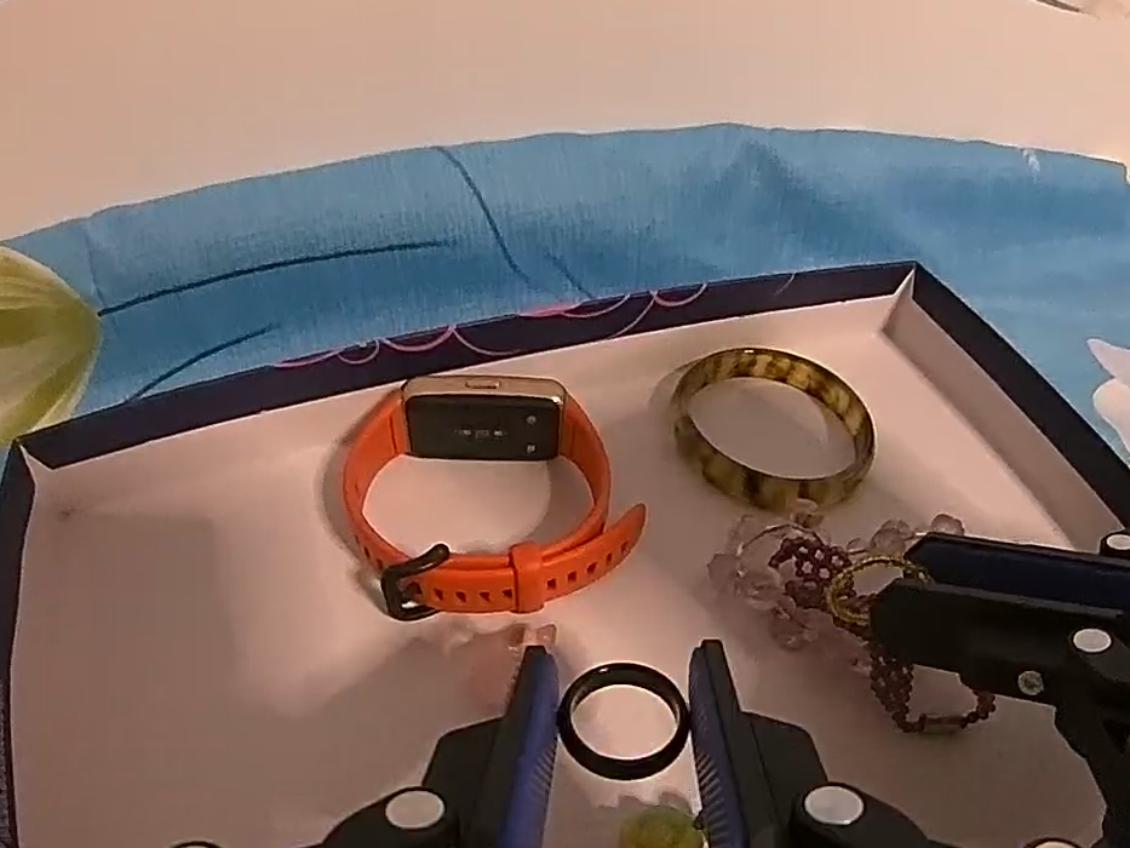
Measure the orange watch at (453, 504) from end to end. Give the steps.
Physical span ≈ 6.5 cm
Edge pixels: (361, 550), (597, 435)
Apparent span = sqrt((597 - 361)^2 + (550 - 435)^2) = 263 px
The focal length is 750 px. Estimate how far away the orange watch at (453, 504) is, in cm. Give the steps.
Depth = focal length * physical span / apparent span = 750 * 6.5 / 263 = 18.5 cm
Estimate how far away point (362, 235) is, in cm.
23.8
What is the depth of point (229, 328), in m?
0.235
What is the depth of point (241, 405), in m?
0.180
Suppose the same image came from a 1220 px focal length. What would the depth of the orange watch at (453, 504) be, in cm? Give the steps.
Depth = focal length * physical span / apparent span = 1220 * 6.5 / 263 = 30.2 cm
